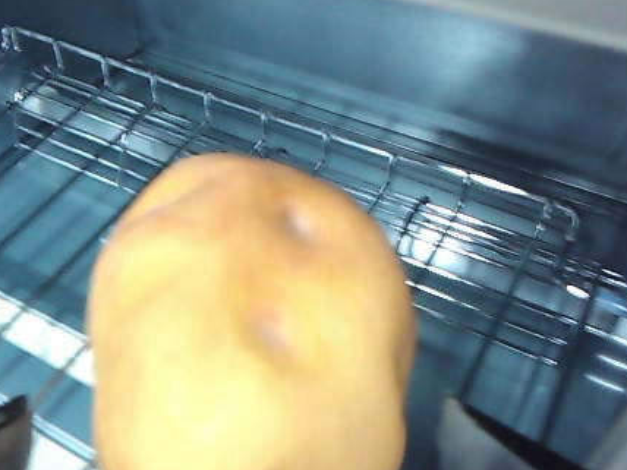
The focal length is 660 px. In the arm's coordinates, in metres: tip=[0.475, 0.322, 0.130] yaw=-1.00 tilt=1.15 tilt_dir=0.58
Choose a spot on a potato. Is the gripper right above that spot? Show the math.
Potato: at (254, 363)
Going straight down, the gripper lands at: (238, 412)
Gap right in the image ≈ 0.002 m
Gap up in the image ≈ -0.008 m, after correcting for the viewing angle (in raw pixels, the point is above the landing spot)
Image right, in the arm's axes = (cos(yaw), sin(yaw)) = (cos(-1.00), sin(-1.00)) = (0.540, -0.841)
Image up, in the arm's axes = (-sin(yaw), cos(yaw)) = (0.841, 0.540)
Move = gap right × image right + gap up × image up = 0.002 × (0.540, -0.841) + (-0.008) × (0.841, 0.540) = (-0.006, -0.006) m
Target = tip + move = (0.475, 0.322) + (-0.006, -0.006) = (0.469, 0.316) m
Distance to move = √((-0.006)² + (-0.006)²) = 0.008 m
Lined up (within 0.02 m)? 0.008 < 0.02, so yes
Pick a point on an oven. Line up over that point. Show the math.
Oven: at (372, 38)
Going straight down, the gripper lands at: (238, 412)
Gap right in the image ≈ 0.059 m
Gap up in the image ≈ 0.218 m
Image right, in the arm's axes = (cos(yaw), sin(yaw)) = (cos(-1.00), sin(-1.00)) = (0.540, -0.841)
Image up, in the arm's axes = (-sin(yaw), cos(yaw)) = (0.841, 0.540)
Move = gap right × image right + gap up × image up = 0.059 × (0.540, -0.841) + 0.218 × (0.841, 0.540) = (0.215, 0.068) m
Target = tip + move = (0.475, 0.322) + (0.215, 0.068) = (0.690, 0.390) m
Distance to move = √(0.215² + 0.068²) = 0.225 m
Lined up already (within 0.02 m)? 0.225 ≥ 0.02, so no
